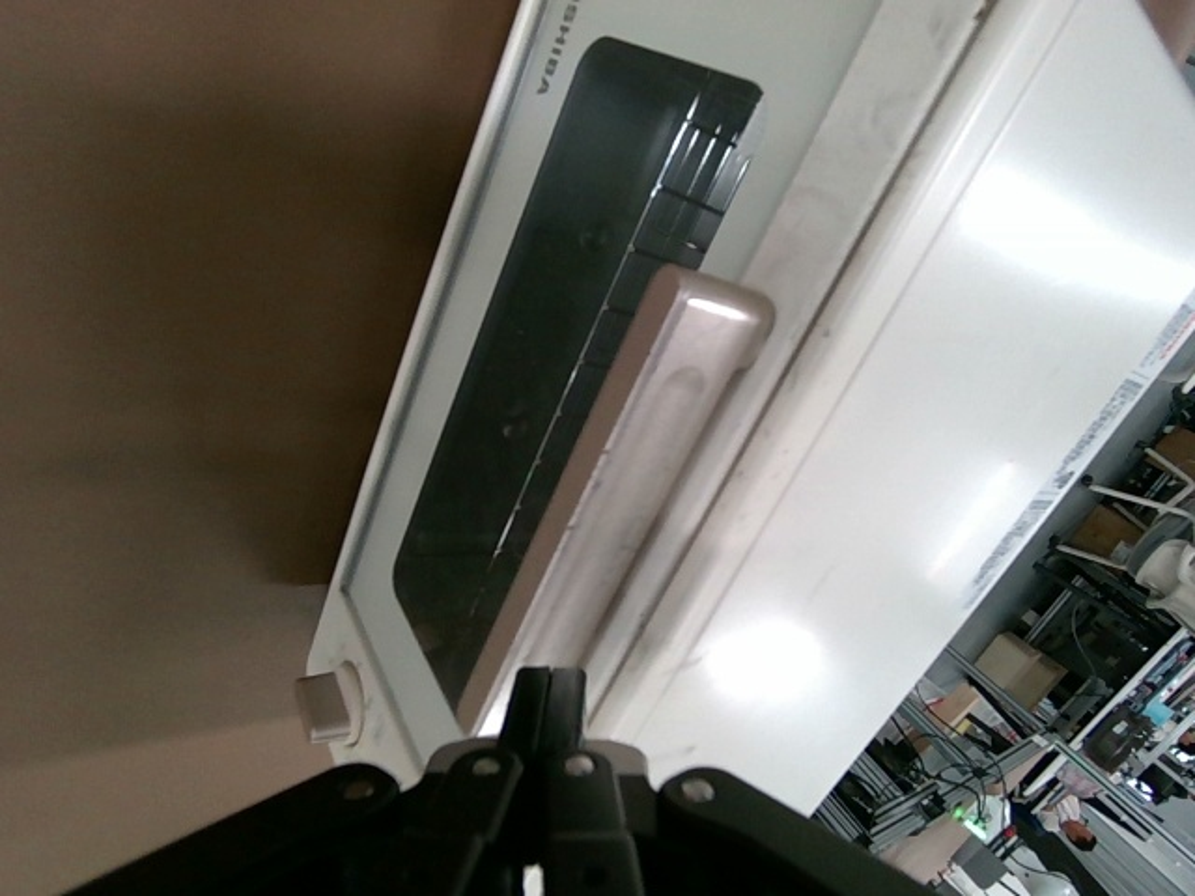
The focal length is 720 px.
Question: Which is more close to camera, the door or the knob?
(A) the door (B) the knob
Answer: A

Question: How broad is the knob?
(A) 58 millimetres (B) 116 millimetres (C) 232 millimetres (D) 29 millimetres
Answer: D

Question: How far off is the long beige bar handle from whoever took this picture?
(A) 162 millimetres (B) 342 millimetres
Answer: A

